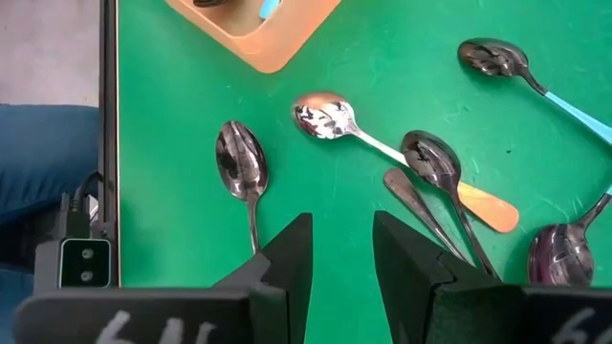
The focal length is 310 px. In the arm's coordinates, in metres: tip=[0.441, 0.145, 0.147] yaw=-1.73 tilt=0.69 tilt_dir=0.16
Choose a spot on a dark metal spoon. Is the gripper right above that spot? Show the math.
Dark metal spoon: pixel (241, 159)
Going straight down, the gripper lands at: (368, 248)
Gap right in the picture ≈ -0.094 m
Gap up in the picture ≈ 0.070 m
Picture right, in the arm's axes = (cos(yaw), sin(yaw)) = (cos(-1.73), sin(-1.73)) = (-0.159, -0.987)
Picture up, in the arm's axes = (-sin(yaw), cos(yaw)) = (0.987, -0.159)
Move = gap right * picture right + gap up * picture up = -0.094 * (-0.159, -0.987) + 0.070 * (0.987, -0.159) = (0.084, 0.082) m
Target = tip + move = (0.441, 0.145) + (0.084, 0.082) = (0.525, 0.227) m
Length of the move = sqrt(0.084^2 + 0.082^2) = 0.117 m
Lined up (within 0.02 m)? 0.117 >= 0.02, so no
